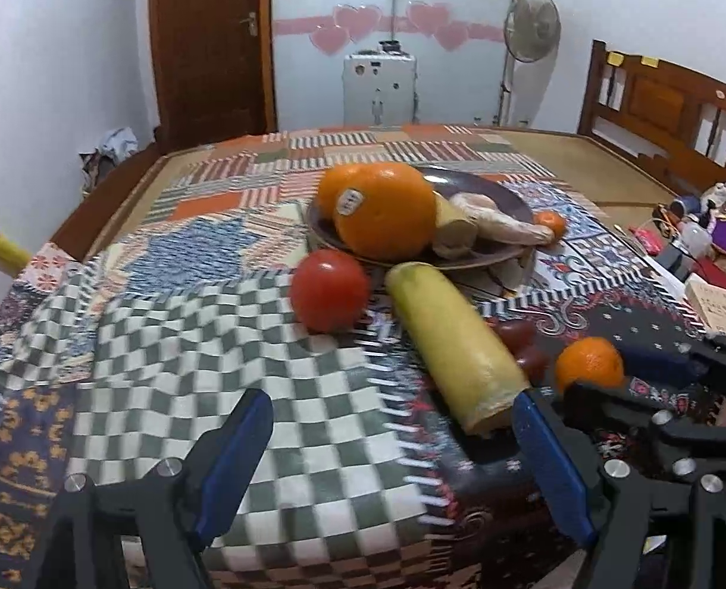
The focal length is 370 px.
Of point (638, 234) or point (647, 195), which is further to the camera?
point (647, 195)

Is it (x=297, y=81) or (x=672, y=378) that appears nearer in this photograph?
(x=672, y=378)

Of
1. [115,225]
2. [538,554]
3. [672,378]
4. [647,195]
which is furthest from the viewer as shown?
[647,195]

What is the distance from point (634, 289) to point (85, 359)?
433mm

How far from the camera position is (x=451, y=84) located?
6.363 ft

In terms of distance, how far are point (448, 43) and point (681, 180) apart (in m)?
1.53

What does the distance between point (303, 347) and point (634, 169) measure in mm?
1557

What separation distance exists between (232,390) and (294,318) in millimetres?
64

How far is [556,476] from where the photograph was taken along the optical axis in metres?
0.07

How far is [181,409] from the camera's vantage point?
0.577ft

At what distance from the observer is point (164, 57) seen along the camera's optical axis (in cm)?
195.1

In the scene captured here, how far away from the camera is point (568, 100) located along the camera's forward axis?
4.950ft

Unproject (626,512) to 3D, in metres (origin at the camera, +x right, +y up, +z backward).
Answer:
(0.053, -0.045, -0.050)

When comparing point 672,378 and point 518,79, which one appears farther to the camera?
point 518,79

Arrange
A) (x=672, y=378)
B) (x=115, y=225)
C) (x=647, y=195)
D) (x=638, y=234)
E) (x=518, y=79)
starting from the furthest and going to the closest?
1. (x=518, y=79)
2. (x=647, y=195)
3. (x=115, y=225)
4. (x=638, y=234)
5. (x=672, y=378)

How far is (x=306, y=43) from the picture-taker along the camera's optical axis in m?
1.69

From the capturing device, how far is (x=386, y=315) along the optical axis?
9.12 inches

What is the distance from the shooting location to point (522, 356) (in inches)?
7.01

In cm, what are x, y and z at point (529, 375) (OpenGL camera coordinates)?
(8.6, -4.3, -17.3)

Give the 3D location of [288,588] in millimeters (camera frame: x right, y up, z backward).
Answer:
(-39, -141, -132)

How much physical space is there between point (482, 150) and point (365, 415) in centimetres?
113.8

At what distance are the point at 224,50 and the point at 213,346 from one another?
8.843ft

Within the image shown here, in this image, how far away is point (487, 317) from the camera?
22.5 cm
